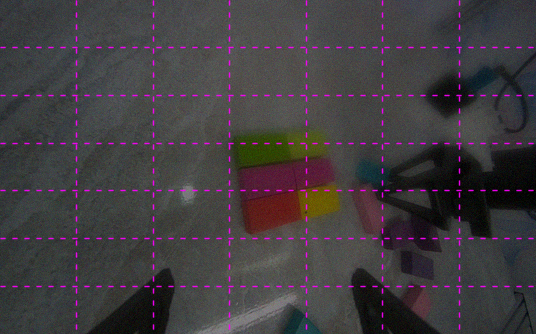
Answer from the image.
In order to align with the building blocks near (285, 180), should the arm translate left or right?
Right!
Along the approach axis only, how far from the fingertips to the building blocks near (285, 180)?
The building blocks near (285, 180) is 11.1 cm ahead.
